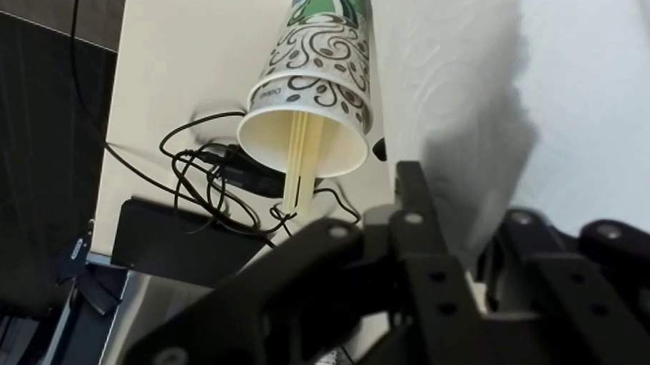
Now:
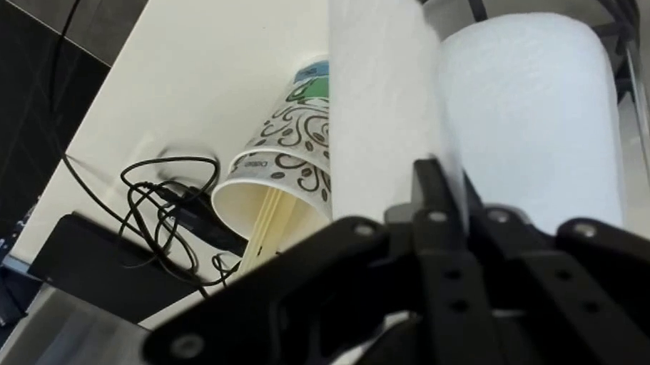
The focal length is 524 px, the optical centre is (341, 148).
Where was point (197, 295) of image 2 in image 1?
[266, 248]
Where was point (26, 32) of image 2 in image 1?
[50, 46]
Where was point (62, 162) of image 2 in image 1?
[106, 151]
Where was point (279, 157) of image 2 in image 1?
[291, 80]
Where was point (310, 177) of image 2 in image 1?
[326, 92]
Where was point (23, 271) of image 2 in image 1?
[107, 263]
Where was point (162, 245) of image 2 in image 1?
[217, 207]
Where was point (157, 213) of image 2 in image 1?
[206, 178]
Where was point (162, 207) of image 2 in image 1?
[209, 171]
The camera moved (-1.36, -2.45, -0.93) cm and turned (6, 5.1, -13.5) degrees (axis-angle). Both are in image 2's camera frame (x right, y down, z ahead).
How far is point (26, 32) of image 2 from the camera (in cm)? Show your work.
In image 1: (50, 46)
Lens distortion: small
With the camera's turn undone = (50, 46) rotated by (-6, -5.1, 13.5) degrees = (21, 25)
Parallax in y = 25 - 32 = -7 px, too small to triangulate
Estimated depth ≈ 194.7 cm
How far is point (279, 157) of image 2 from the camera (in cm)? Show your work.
In image 1: (291, 80)
Lens distortion: small
With the camera's turn undone = (291, 80) rotated by (-6, -5.1, 13.5) degrees = (255, 119)
Parallax in y = 119 - 157 = -38 px
Pixels from centre = 119 - 148 = -29 px
Depth = (focal length · move down - pixels from centre · move ahead) / parallax = (524 · (-2.45) - (-29) · (-0.93)) / (-38) = (-1283.8 - 26.97) / (-38) = -1310.77 / (-38) = 34.5 cm
